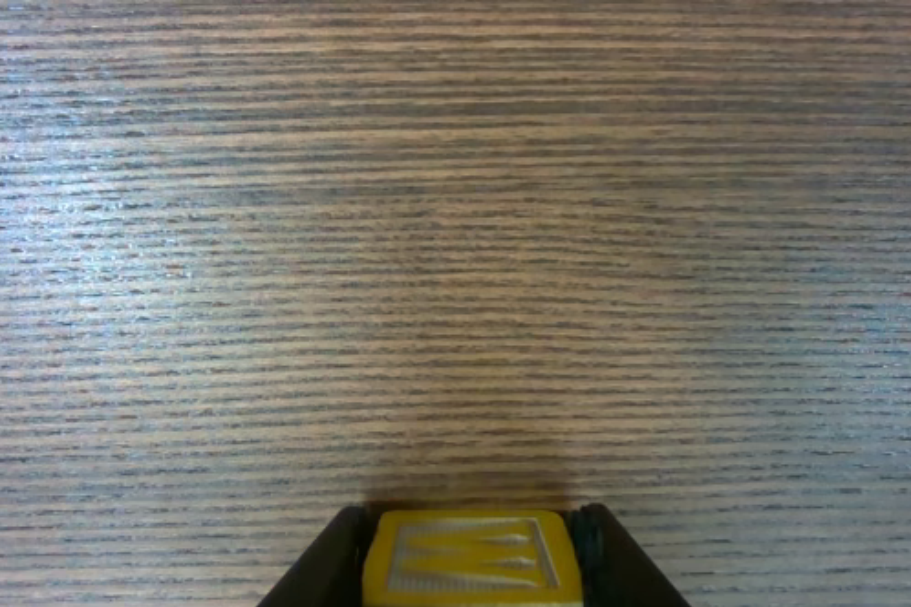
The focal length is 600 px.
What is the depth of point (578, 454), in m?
0.10
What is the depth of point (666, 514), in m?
0.10
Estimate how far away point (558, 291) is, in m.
0.10
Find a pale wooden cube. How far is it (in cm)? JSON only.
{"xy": [472, 576], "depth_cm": 7.8}
